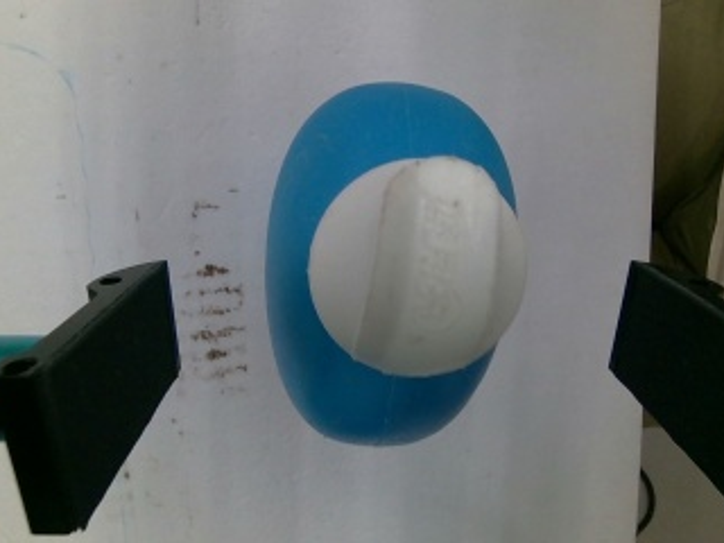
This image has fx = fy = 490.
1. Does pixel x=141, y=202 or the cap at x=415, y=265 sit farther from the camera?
Pixel x=141, y=202
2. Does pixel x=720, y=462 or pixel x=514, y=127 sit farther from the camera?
Pixel x=514, y=127
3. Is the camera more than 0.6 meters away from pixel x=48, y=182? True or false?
False
